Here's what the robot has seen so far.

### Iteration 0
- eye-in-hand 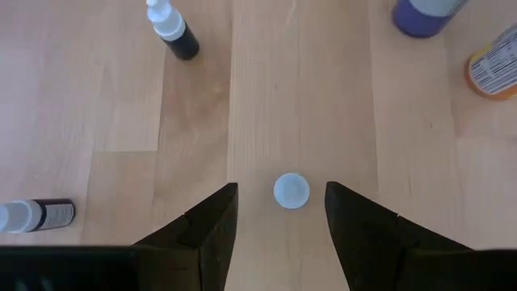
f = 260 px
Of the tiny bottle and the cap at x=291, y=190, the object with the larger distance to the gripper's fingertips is the tiny bottle.

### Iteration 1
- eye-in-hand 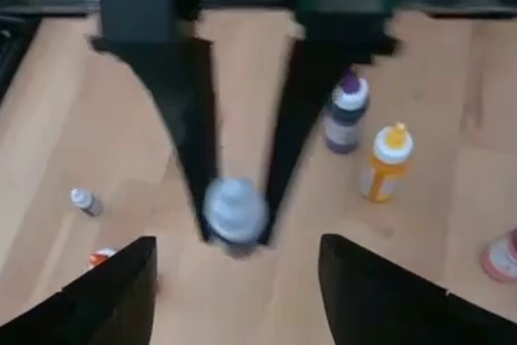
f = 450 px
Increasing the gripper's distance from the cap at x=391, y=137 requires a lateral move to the left.
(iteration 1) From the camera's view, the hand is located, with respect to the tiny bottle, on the left.
